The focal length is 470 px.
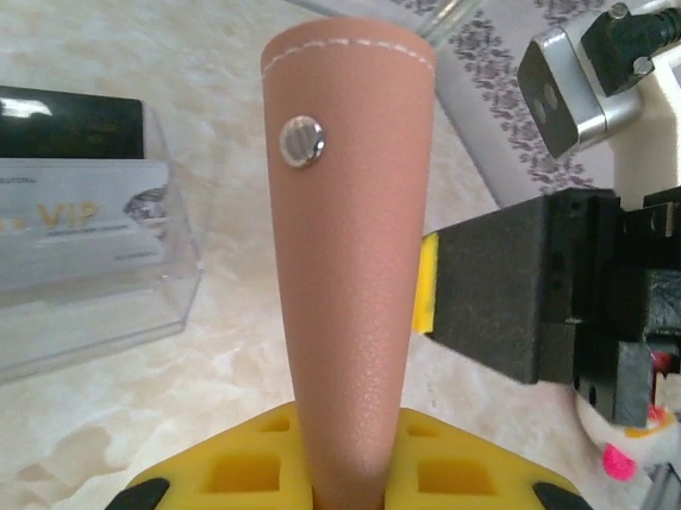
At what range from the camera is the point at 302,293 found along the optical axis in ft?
0.204

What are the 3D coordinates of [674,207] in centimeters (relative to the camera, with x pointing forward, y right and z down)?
(12.0, 8.7, -1.2)

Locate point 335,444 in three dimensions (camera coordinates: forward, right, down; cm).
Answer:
(6.2, -0.1, 2.5)

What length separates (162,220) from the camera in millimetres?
269

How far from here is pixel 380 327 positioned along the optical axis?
0.061 metres

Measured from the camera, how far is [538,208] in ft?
0.463

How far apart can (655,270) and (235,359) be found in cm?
24.2

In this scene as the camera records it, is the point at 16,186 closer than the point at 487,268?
No

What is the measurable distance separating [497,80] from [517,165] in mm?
140

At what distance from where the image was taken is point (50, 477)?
0.694 feet

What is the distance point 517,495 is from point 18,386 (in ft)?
0.788

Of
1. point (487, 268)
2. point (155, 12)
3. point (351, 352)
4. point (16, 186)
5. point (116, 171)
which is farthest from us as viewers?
point (155, 12)

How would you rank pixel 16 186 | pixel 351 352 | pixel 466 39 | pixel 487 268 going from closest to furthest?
1. pixel 351 352
2. pixel 487 268
3. pixel 16 186
4. pixel 466 39

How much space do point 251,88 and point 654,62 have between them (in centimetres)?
36.4

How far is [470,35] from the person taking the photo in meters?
0.756

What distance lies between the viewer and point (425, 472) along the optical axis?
0.068 meters

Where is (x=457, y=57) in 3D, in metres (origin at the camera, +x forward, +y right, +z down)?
(0.776, 0.195, -0.328)

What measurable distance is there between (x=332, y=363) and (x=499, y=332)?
98 mm

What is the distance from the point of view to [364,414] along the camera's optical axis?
6.2 cm

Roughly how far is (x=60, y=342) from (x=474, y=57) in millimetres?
728

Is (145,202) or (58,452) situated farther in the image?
(145,202)

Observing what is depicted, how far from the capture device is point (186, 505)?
0.190ft

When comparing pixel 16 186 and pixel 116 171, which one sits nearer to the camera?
pixel 16 186
